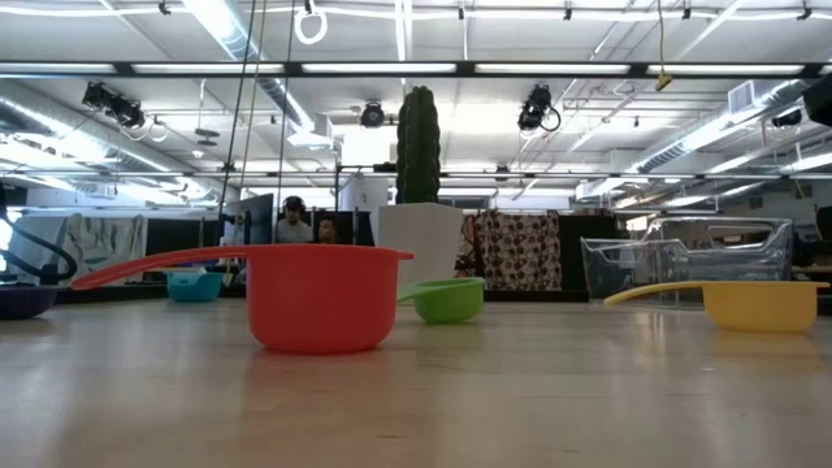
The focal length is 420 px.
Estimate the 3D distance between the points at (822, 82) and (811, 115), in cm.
1.5
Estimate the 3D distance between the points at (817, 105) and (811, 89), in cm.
1.0
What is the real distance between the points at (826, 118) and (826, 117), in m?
0.001
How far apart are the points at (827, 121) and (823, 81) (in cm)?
1.8
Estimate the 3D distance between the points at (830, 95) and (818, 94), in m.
0.006
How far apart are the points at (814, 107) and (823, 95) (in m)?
0.005
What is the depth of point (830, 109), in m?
0.18
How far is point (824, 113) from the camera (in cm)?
18.5
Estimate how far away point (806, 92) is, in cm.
19.6
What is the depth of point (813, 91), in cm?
19.3
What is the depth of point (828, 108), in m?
0.18
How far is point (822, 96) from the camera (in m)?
0.19
